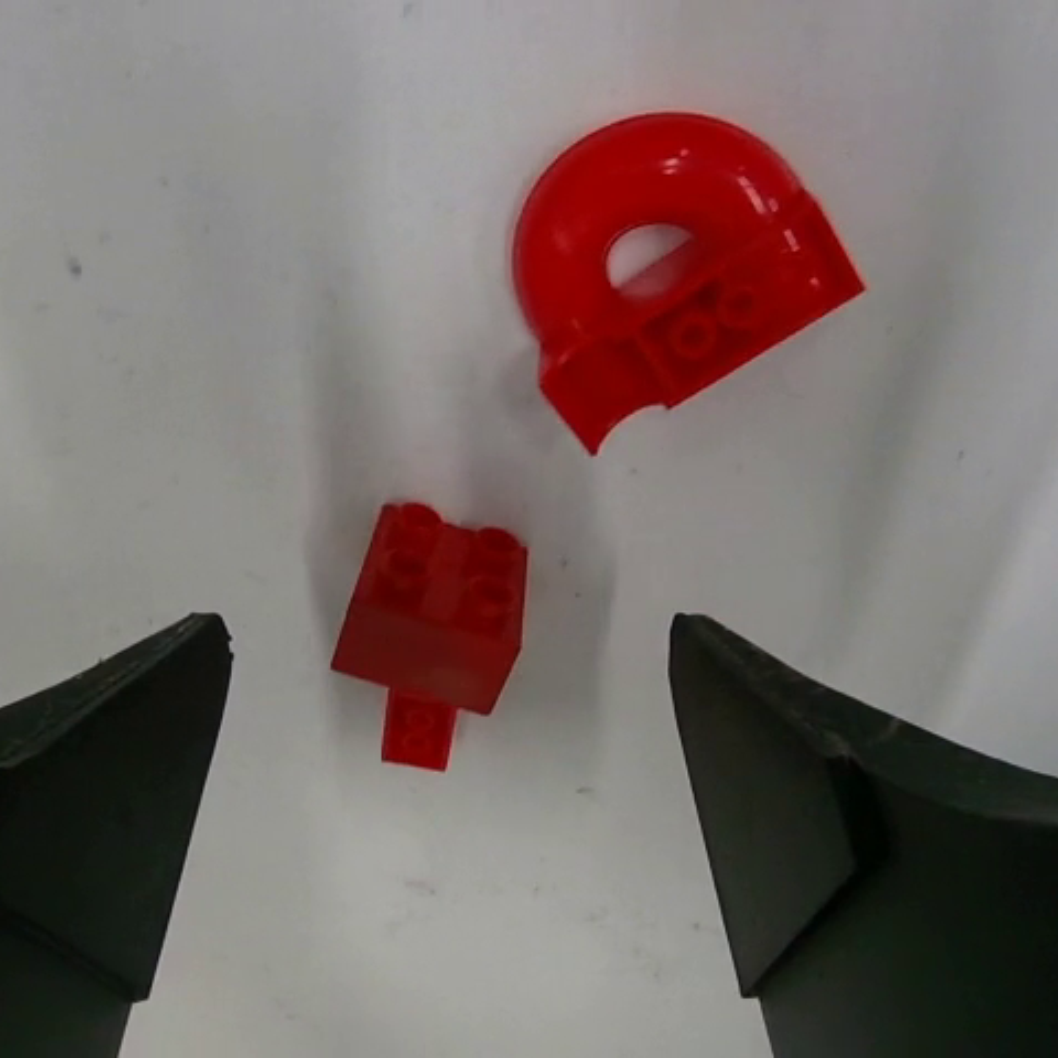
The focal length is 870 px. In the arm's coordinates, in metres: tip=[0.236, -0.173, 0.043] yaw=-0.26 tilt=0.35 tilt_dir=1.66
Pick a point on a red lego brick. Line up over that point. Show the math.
Red lego brick: pixel (433, 627)
Spot straight below the gripper: (444, 625)
Gap right in the picture ≈ -0.002 m
Gap up in the picture ≈ 0.000 m
Picture right, in the arm's axes = (cos(yaw), sin(yaw)) = (cos(-0.26), sin(-0.26)) = (0.966, -0.257)
Picture up, in the arm's axes = (-sin(yaw), cos(yaw)) = (0.257, 0.966)
Move = gap right × picture right + gap up × picture up = -0.002 × (0.966, -0.257) + 0.000 × (0.257, 0.966) = (-0.002, 0.001) m
Goal = tip + move = (0.236, -0.173) + (-0.002, 0.001) = (0.234, -0.172) m
Length of the move = √((-0.002)² + 0.001²) = 0.002 m
Lined up before the move (within 0.02 m)? 0.002 < 0.02, so yes
